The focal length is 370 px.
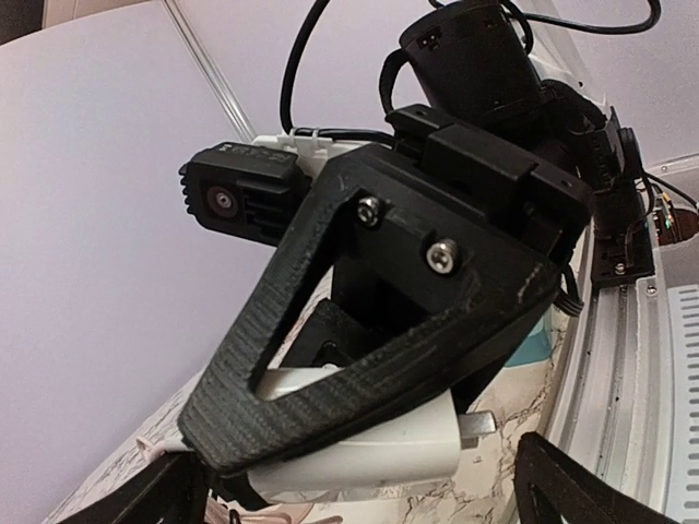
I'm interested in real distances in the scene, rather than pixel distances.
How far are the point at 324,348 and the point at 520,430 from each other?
196 millimetres

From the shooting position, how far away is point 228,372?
0.208 feet

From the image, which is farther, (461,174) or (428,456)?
(461,174)

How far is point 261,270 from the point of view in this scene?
3.010ft

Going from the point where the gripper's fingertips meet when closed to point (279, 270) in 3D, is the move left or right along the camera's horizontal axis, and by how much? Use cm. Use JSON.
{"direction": "left", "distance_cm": 1.7}

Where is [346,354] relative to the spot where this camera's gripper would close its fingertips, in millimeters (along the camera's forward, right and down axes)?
(30, -4, -24)

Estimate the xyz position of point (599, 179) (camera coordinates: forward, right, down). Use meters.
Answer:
(0.171, 0.135, -0.050)

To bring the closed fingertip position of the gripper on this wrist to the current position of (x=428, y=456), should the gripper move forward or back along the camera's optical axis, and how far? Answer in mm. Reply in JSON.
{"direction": "back", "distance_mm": 29}

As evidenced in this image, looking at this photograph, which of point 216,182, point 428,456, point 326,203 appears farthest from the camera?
point 216,182

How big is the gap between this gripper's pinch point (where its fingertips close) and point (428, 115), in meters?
0.10

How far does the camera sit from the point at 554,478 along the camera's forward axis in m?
0.07

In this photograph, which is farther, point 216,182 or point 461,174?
point 216,182

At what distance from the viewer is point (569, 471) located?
6.6 centimetres

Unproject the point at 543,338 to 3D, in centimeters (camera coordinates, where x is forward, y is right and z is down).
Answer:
(28.2, 15.8, 5.9)

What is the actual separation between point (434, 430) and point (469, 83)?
140 millimetres

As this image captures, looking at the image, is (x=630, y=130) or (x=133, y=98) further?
(x=133, y=98)

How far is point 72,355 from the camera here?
576mm

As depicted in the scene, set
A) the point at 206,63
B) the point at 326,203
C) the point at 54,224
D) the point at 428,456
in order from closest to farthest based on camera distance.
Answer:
the point at 428,456, the point at 326,203, the point at 54,224, the point at 206,63

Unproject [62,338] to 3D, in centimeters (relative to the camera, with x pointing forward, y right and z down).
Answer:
(56.7, -58.5, 13.9)

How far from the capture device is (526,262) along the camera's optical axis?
0.229 ft

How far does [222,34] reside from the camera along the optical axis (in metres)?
0.79

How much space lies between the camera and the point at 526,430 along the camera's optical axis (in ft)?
0.77

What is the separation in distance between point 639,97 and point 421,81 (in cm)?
49.4

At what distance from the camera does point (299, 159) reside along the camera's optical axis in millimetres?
138

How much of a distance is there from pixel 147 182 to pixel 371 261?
832 mm

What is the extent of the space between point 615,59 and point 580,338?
1.426ft

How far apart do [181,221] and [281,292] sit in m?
0.82
